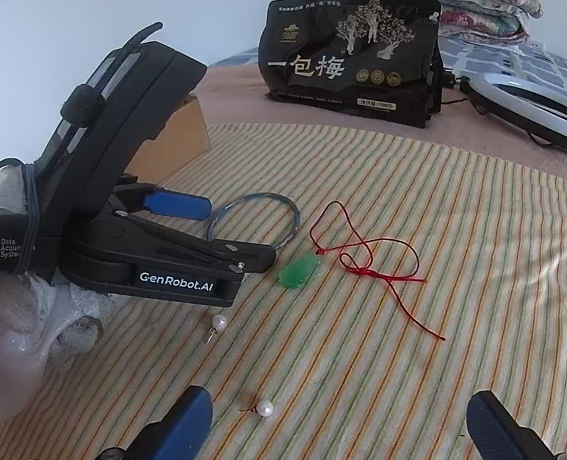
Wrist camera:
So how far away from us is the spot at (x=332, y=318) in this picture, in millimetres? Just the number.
179
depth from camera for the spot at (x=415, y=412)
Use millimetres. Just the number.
132
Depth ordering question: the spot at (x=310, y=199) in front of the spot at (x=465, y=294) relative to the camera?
No
